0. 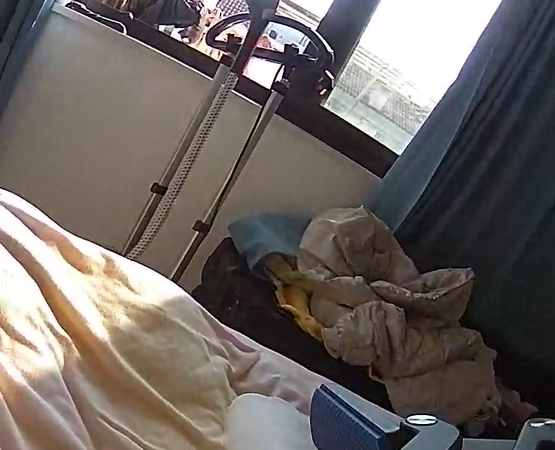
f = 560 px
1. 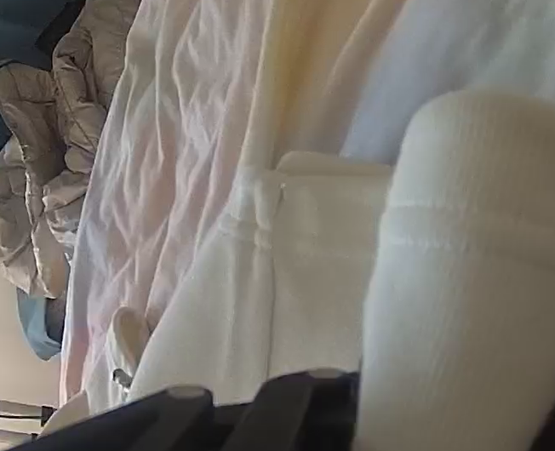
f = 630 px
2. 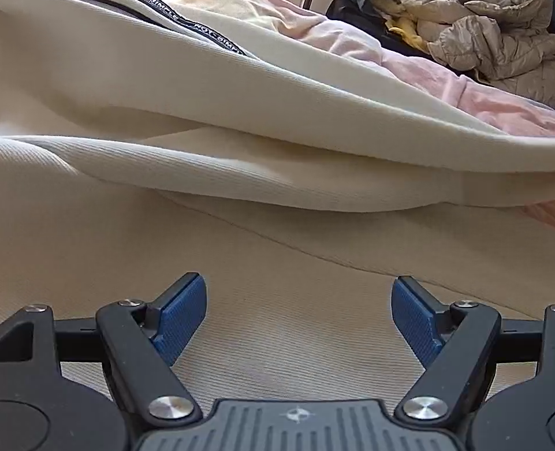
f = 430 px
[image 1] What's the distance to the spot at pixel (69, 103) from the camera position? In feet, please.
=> roughly 3.7ft
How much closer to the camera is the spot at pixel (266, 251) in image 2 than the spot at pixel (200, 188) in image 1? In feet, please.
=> 0.6ft
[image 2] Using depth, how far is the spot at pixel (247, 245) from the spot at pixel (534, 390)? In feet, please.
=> roughly 0.5ft
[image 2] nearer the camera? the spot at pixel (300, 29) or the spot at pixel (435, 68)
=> the spot at pixel (300, 29)
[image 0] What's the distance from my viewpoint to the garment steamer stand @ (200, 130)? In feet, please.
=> roughly 4.4ft
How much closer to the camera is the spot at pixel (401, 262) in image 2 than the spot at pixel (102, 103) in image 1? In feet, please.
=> 3.0ft
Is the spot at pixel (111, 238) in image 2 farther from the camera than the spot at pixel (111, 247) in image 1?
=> no
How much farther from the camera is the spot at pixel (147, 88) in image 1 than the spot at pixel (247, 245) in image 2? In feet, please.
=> 1.0ft
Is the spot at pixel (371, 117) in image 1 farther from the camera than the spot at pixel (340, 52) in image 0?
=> no
